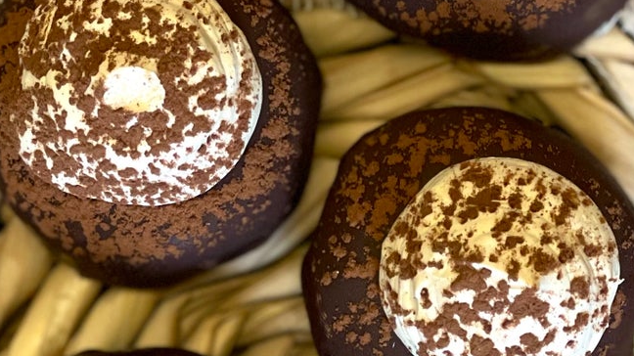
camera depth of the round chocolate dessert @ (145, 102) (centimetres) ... 54
